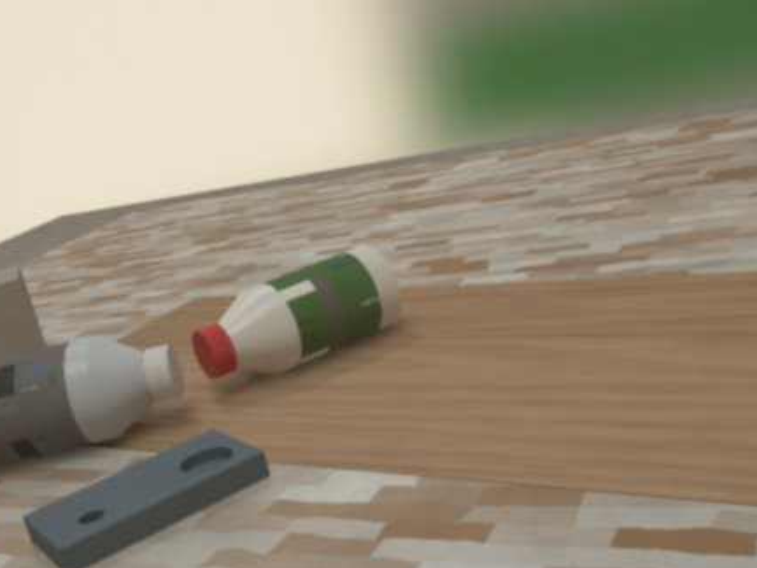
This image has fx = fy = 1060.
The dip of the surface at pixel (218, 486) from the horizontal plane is 90°.
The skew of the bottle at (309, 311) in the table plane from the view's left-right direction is 34°.
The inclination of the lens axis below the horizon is 15°.
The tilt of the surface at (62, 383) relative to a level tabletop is 59°.
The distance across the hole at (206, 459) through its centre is 26 millimetres.
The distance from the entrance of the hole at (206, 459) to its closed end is 6 millimetres.
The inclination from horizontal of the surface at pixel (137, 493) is 0°.
